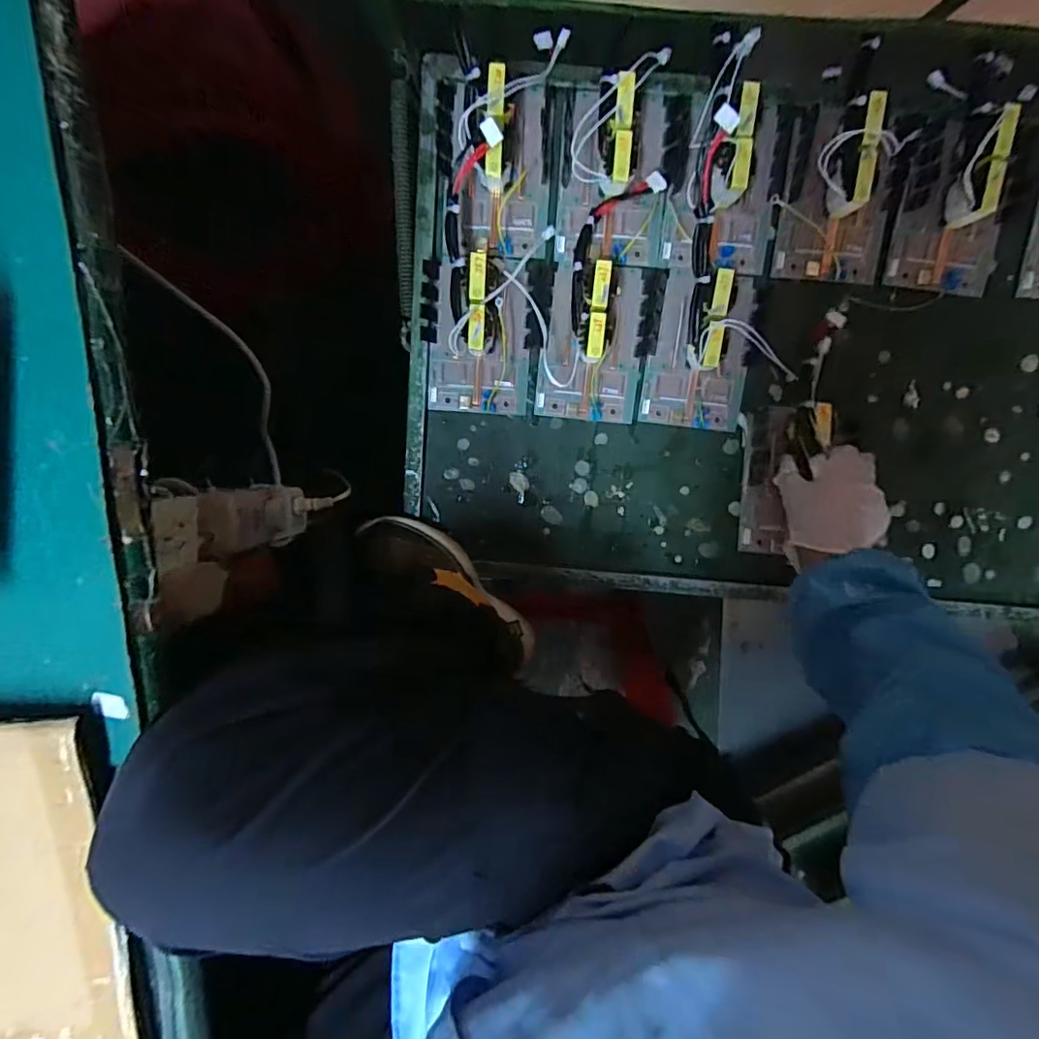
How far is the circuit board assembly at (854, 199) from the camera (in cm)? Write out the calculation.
Edges: (875, 90), (817, 281)
Real size: about 20.3 cm
Size in pixels = sqrt((875 - 817)^2 + (281 - 90)^2) = 200 px
Focal length: about 540 px
Depth = focal length * real size / size in pixels = 540 * 20.3 / 200 = 54.8 cm
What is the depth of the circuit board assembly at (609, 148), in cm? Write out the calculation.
Edges: (664, 49), (633, 266)
Real size: about 22.2 cm
Size in pixels = sqrt((664 - 633)^2 + (266 - 49)^2) = 219 px
Depth = focal length * real size / size in pixels = 540 * 22.2 / 219 = 54.7 cm
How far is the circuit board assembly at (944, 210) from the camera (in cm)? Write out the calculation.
Edges: (1007, 102), (972, 296)
Real size: about 20.1 cm
Size in pixels = sqrt((1007 - 972)^2 + (296 - 102)^2) = 197 px
Depth = focal length * real size / size in pixels = 540 * 20.1 / 197 = 55.1 cm
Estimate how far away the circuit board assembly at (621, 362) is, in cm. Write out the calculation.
Edges: (621, 267), (597, 421)
Real size: about 16.7 cm
Size in pixels = sqrt((621 - 597)^2 + (421 - 267)^2) = 156 px
Depth = focal length * real size / size in pixels = 540 * 16.7 / 156 = 57.8 cm
